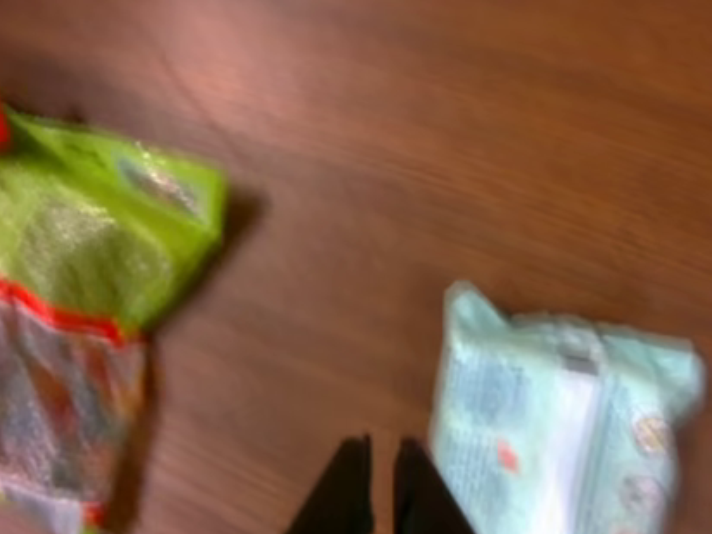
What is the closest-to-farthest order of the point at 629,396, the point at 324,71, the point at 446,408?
the point at 629,396
the point at 446,408
the point at 324,71

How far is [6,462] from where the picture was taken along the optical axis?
0.229 meters

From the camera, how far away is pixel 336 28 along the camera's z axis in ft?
0.742

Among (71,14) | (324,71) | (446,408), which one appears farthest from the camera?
(71,14)

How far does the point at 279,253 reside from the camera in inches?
9.09

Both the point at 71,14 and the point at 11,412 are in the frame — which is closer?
the point at 11,412

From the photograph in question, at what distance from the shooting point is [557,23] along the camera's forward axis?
0.205 metres

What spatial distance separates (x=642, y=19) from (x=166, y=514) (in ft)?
0.894

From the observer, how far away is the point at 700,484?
0.191 m

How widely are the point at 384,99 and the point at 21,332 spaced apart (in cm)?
17.0

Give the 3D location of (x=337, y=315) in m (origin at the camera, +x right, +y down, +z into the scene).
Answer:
(-0.007, 0.019, 0.224)

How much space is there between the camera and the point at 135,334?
0.237 meters

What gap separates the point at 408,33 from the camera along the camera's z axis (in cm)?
21.9

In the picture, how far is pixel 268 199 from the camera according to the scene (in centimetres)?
23.2

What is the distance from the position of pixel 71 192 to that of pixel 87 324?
0.170 ft

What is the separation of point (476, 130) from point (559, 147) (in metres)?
0.032

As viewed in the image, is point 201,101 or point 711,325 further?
point 201,101

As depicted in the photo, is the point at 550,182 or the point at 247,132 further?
the point at 247,132

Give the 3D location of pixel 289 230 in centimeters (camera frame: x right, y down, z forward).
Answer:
(-2.7, -1.5, 23.0)

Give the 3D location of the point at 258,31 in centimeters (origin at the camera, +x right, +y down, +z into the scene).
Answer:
(-4.1, -9.9, 23.5)

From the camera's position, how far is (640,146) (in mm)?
197

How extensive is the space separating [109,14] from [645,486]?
0.938 feet

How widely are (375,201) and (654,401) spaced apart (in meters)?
0.121
